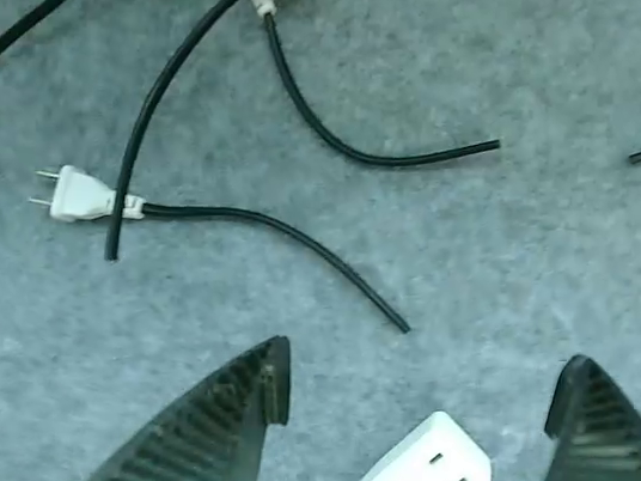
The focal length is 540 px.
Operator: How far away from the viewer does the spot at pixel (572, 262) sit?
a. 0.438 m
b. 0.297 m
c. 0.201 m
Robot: c
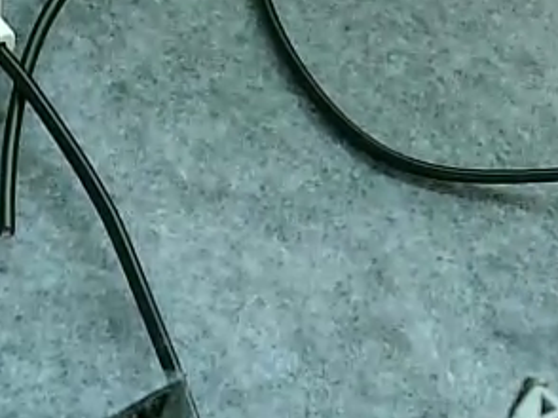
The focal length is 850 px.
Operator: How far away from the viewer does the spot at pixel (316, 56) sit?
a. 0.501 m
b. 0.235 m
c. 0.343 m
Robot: b
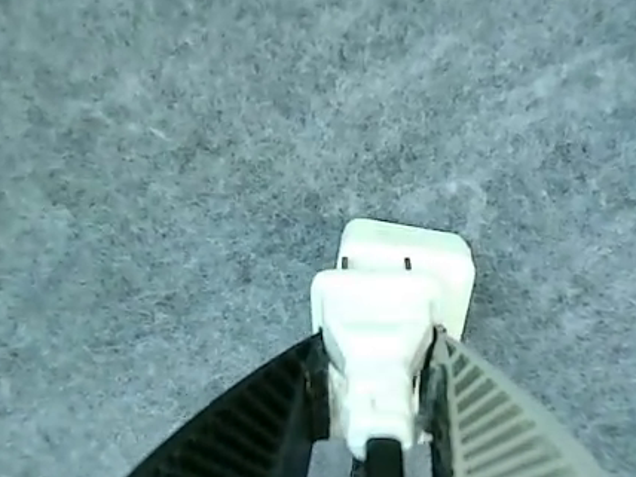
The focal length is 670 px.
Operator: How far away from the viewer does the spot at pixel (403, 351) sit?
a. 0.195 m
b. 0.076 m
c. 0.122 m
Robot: c
